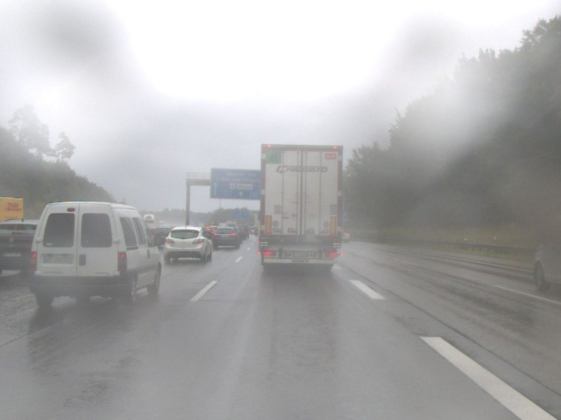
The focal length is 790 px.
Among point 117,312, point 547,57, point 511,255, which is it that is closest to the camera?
point 117,312

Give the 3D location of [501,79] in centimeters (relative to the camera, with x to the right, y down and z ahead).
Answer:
(2139, -1209, 7635)

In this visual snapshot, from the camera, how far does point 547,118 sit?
215 ft

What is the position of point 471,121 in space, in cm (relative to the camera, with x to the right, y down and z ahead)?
(1890, -834, 7780)

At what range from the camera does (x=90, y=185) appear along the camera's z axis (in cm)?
1408

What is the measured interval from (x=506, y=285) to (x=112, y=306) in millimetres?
11383

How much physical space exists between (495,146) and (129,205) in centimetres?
5569

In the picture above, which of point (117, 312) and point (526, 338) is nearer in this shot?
point (526, 338)

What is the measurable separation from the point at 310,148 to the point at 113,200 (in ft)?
38.6

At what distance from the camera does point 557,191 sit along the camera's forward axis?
220 feet

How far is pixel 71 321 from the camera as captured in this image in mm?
13949

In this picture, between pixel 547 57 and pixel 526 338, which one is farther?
pixel 547 57

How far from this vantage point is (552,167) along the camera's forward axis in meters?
66.0

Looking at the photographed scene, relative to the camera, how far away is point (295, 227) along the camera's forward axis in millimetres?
25013

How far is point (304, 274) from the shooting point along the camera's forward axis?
25.0 m

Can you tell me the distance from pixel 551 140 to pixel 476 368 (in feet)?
209

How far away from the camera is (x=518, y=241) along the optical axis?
5139 cm

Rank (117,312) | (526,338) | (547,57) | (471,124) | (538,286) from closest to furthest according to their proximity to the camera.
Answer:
1. (526,338)
2. (117,312)
3. (538,286)
4. (547,57)
5. (471,124)

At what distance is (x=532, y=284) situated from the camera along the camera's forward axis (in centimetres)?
2194

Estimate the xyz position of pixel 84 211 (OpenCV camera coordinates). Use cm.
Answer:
(-344, 3, 1404)

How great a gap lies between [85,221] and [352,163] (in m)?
12.4

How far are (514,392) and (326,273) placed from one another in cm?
1774

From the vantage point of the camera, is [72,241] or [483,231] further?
[483,231]
